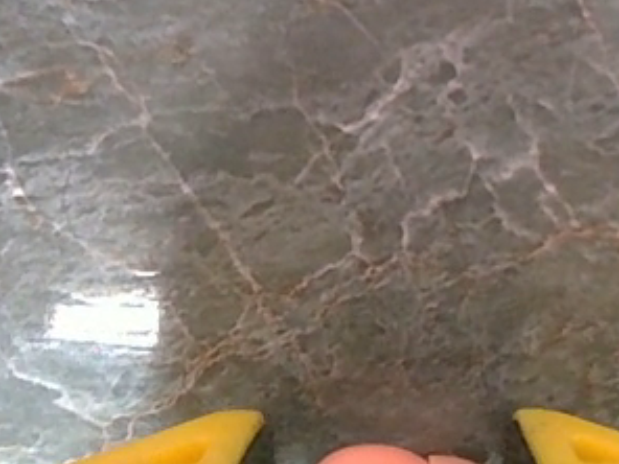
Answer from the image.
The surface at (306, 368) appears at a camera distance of 95 mm.
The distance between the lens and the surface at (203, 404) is 99 mm.
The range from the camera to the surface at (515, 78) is 77 mm.
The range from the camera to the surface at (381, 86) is 80 mm.
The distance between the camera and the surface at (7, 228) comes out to 94 mm.
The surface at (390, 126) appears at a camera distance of 82 mm.
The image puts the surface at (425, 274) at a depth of 88 mm.
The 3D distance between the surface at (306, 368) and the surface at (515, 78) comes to 40 mm.
